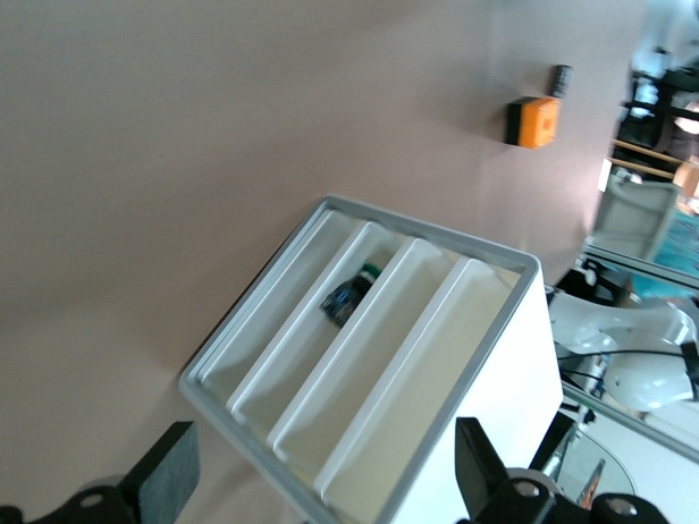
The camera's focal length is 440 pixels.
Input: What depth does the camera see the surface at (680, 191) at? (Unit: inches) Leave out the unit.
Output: 71.0
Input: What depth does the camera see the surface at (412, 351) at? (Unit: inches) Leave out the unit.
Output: 15.7
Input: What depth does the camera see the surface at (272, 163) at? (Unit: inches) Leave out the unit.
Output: 19.5
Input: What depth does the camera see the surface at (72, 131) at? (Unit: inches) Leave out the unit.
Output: 13.8
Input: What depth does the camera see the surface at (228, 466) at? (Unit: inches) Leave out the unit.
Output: 24.0
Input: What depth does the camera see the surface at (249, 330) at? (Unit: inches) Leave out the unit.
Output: 20.2
